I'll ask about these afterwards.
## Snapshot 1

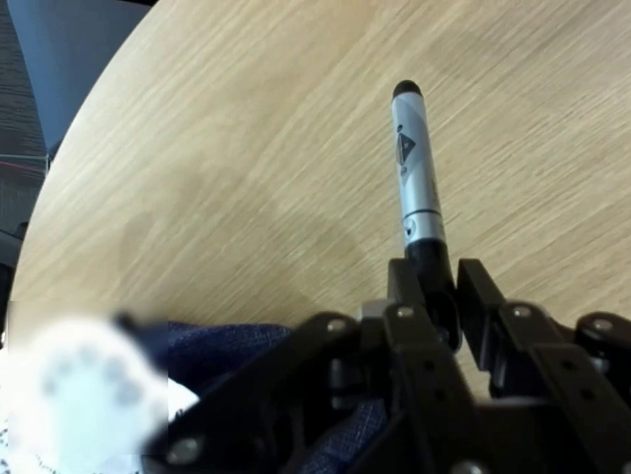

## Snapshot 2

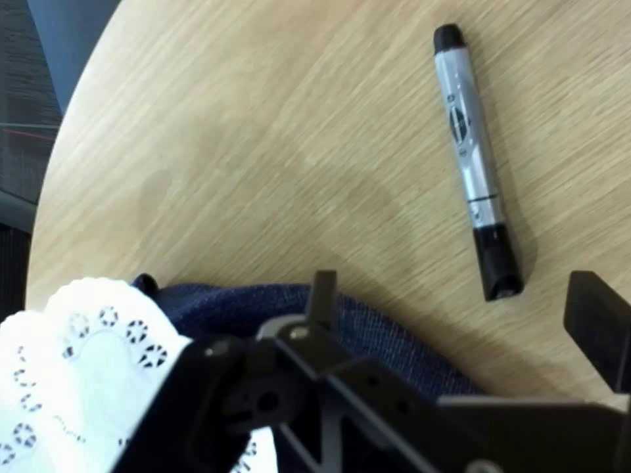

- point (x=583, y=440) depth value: 8.2 centimetres
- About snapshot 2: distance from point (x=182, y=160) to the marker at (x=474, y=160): 18.6 centimetres
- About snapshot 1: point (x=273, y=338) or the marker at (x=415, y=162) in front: The marker at (x=415, y=162)
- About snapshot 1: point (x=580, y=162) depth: 22.1 centimetres
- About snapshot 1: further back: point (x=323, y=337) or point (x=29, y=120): Point (x=29, y=120)
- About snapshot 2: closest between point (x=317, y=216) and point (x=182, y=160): Point (x=317, y=216)
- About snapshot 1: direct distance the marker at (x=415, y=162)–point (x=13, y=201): 174.2 centimetres
